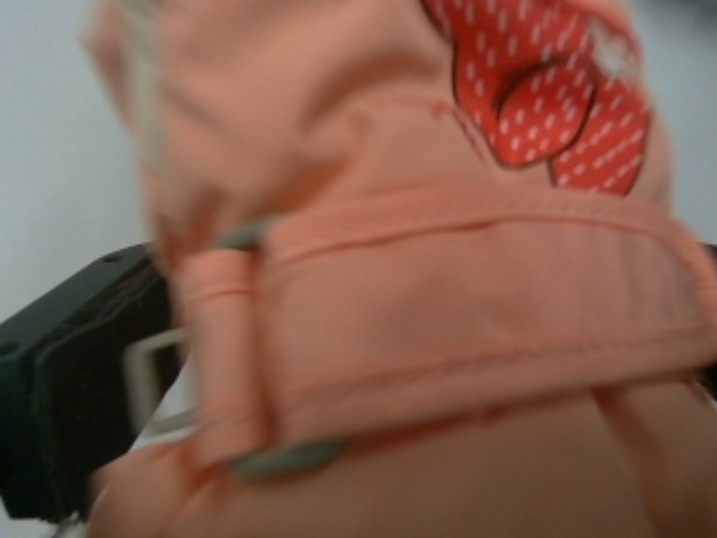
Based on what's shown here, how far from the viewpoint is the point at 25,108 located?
0.15 meters

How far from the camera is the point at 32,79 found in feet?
0.52

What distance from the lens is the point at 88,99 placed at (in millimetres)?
156

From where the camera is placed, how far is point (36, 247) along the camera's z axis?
14.5 centimetres

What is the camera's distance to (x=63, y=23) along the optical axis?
0.535 feet

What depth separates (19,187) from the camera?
0.488 feet

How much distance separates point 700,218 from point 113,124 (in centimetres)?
18.7

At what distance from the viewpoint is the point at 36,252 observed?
14.4 cm

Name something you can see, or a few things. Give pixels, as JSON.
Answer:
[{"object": "cuff strap", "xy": [458, 312]}]

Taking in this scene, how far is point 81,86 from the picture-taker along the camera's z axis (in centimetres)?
15.7

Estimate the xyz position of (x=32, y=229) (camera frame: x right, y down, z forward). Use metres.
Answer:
(-0.093, -0.011, 0.146)

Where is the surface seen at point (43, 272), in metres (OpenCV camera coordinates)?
(-0.088, 0.001, 0.143)
